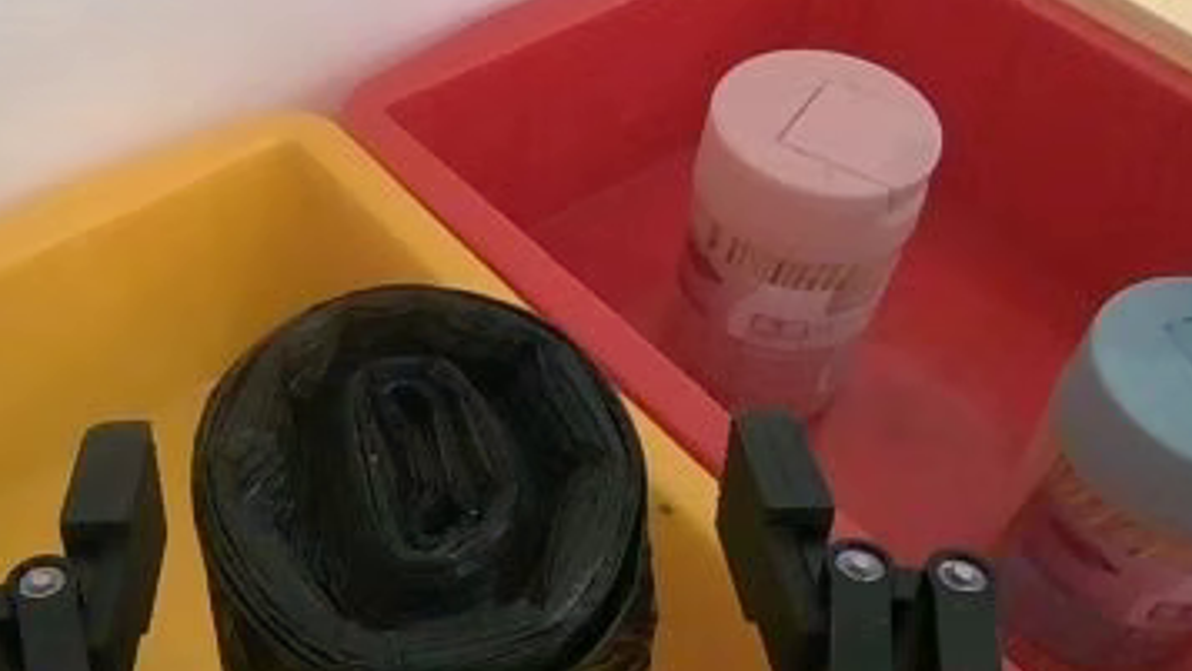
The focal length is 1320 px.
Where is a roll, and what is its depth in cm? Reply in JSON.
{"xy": [415, 525], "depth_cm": 11.8}
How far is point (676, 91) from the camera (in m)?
0.379
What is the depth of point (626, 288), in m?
0.368
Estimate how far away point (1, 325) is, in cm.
27.8
